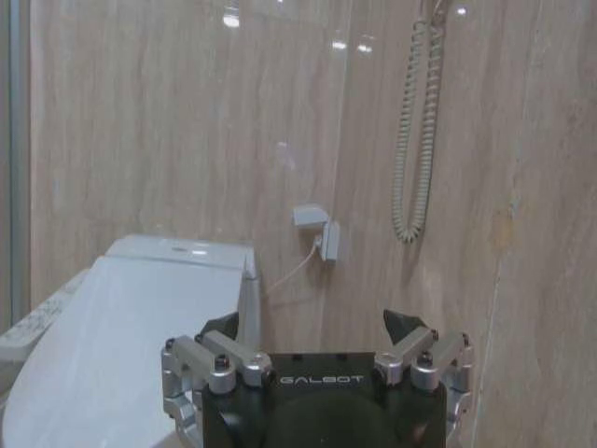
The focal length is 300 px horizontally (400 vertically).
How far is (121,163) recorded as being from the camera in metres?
1.03

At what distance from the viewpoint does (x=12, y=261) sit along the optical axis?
0.99 m

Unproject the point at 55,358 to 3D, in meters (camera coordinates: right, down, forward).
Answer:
(-0.454, 0.182, 0.547)

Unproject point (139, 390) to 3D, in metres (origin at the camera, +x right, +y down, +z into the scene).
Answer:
(-0.277, 0.210, 0.509)

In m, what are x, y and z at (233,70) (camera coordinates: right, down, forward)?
(-0.234, -0.412, 1.043)

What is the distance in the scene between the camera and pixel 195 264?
793mm

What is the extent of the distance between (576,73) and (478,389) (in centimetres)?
23.4

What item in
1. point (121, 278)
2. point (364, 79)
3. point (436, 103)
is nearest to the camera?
point (436, 103)

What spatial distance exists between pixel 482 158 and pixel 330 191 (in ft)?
2.53

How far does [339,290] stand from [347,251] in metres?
0.11

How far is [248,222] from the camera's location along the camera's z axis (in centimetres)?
108.7

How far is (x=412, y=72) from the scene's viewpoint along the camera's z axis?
457 mm

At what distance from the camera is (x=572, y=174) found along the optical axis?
235mm

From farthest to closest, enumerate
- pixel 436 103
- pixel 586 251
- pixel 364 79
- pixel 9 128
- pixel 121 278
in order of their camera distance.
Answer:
1. pixel 9 128
2. pixel 364 79
3. pixel 121 278
4. pixel 436 103
5. pixel 586 251

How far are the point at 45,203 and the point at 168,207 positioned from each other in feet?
1.37

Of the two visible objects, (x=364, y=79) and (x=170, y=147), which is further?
(x=170, y=147)

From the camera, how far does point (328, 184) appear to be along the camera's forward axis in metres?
1.10

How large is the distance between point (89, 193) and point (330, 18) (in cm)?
96.8

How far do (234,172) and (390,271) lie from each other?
2.243ft

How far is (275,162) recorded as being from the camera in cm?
107.8

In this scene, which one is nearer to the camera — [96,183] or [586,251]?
[586,251]

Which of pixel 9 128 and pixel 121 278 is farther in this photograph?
pixel 9 128

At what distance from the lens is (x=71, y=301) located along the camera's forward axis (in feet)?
2.15
